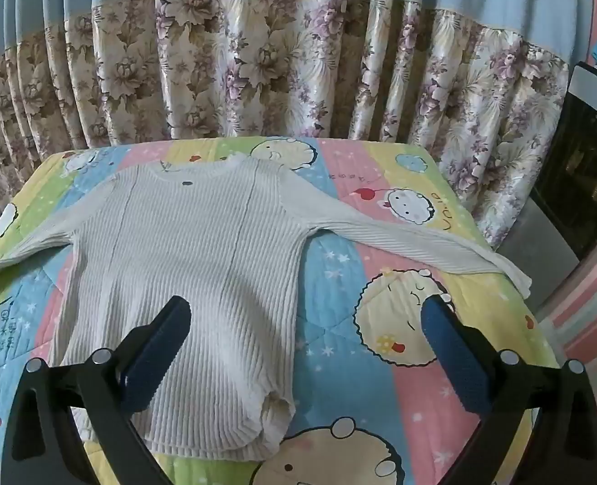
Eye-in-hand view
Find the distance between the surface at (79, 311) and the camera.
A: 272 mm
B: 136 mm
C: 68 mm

A: 272 mm

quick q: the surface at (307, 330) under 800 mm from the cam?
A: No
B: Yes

B: Yes

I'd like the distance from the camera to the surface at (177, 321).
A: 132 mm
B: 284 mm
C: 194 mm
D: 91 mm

D: 91 mm

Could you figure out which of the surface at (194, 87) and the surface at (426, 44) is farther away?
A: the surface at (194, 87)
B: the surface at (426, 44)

A: the surface at (194, 87)

